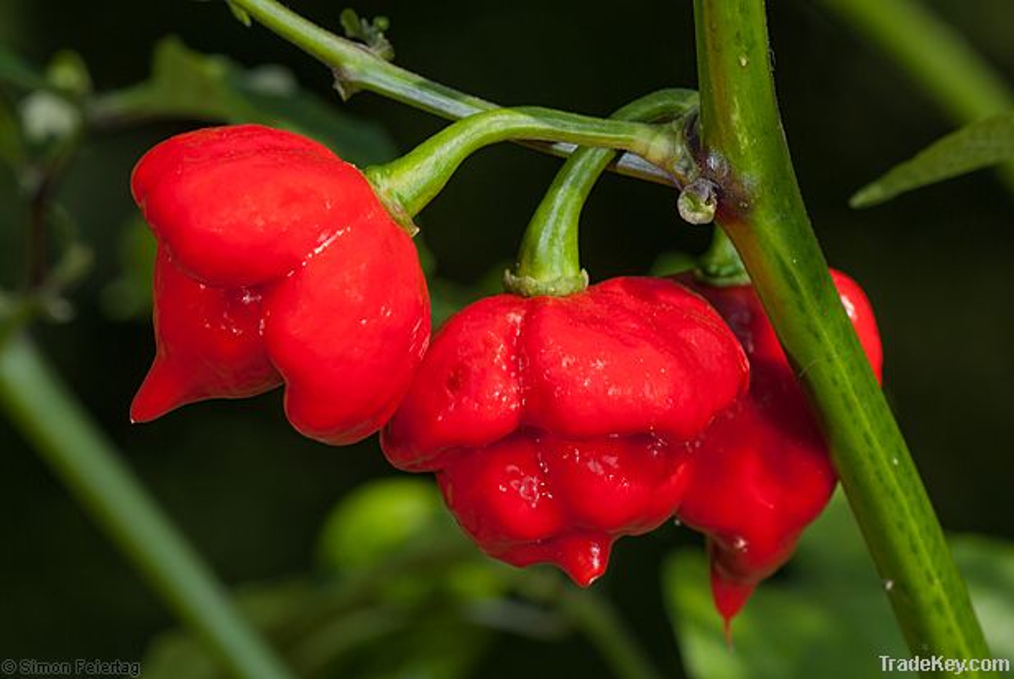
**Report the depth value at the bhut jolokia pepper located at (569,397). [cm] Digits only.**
31.6

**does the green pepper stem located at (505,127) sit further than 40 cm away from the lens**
no

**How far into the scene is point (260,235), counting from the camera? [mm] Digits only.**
304

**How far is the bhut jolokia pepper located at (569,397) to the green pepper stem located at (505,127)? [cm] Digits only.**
3.5

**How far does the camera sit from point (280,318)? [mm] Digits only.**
308

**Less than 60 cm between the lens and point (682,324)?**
yes

